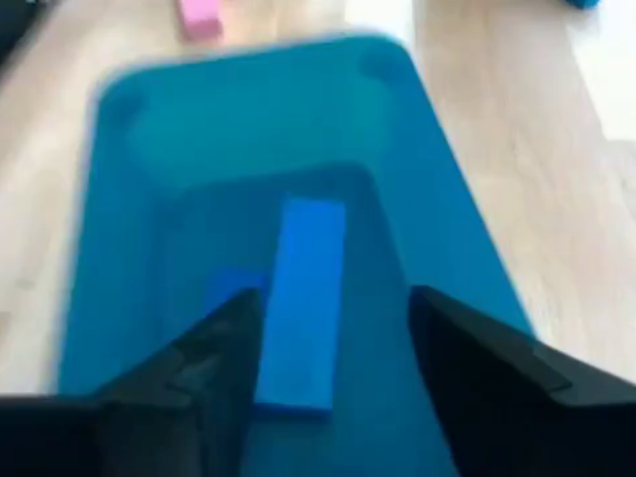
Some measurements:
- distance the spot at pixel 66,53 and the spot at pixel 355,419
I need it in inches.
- Roughly 11.9 in in a straight line.
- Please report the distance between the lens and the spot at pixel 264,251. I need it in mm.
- 192 mm, roughly.
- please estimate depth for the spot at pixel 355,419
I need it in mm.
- Somewhere near 156 mm.
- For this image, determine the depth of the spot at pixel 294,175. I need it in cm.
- Close to 21.2 cm.
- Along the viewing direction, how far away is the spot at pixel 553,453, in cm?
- 5.8 cm or so.
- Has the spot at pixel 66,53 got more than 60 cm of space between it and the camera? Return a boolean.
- false
